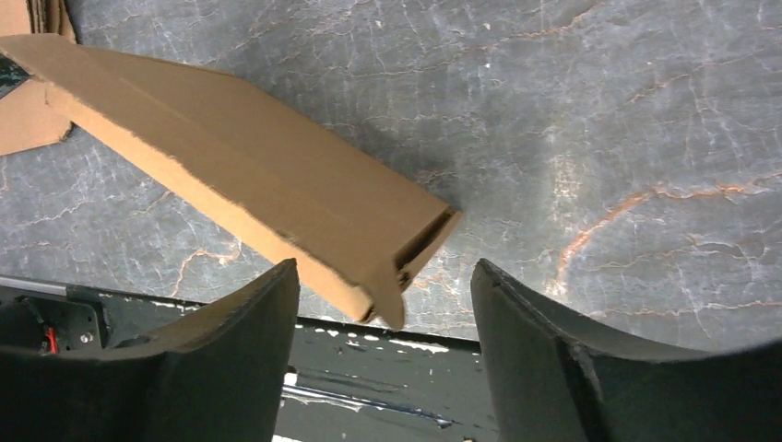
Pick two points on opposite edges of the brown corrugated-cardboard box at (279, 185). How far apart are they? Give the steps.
Real size ≈ 22.2 cm
Edge pixels: (38, 35), (418, 272)
Apparent size = sqrt((418 - 38)^2 + (272 - 35)^2) = 448 px
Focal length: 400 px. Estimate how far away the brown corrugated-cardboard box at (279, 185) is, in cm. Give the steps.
Distance from the camera = focal length * real size / apparent size = 400 * 22.2 / 448 = 19.8 cm
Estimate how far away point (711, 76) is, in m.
0.222
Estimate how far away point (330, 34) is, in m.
0.283
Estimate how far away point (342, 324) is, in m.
0.327
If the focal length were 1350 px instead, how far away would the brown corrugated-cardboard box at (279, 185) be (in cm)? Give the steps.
Distance from the camera = focal length * real size / apparent size = 1350 * 22.2 / 448 = 66.9 cm
